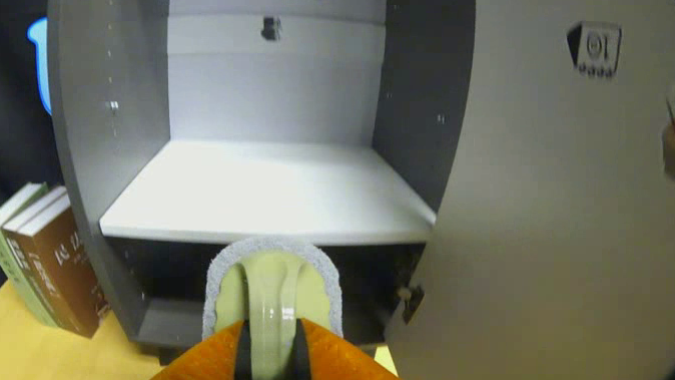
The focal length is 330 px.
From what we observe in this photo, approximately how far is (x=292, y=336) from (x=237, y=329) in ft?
0.080

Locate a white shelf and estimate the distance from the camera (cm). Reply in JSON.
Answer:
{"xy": [265, 194], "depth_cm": 32.7}

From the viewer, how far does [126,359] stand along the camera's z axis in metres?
0.359

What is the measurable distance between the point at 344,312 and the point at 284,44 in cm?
44.7

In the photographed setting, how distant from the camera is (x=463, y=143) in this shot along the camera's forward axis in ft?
0.891

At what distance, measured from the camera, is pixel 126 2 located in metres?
0.236

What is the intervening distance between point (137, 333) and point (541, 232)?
0.416 meters

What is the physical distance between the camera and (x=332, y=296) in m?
0.167

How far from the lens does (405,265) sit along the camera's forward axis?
14.39 inches

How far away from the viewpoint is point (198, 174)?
34.9 centimetres

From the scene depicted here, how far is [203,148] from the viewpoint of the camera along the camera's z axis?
443 millimetres

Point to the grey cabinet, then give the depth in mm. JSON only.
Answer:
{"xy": [96, 113], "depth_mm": 222}

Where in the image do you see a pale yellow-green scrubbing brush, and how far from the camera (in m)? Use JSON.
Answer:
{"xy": [273, 289], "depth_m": 0.141}

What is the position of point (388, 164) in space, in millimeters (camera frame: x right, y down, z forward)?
(75, -41, 476)

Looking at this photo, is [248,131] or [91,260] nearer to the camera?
[91,260]

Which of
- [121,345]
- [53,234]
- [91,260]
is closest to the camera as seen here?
[91,260]

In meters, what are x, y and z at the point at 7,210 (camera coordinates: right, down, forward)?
(-0.435, 0.034, 0.272)

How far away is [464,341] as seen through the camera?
0.237 meters

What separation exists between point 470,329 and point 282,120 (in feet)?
1.404

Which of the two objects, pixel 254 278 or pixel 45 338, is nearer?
pixel 254 278
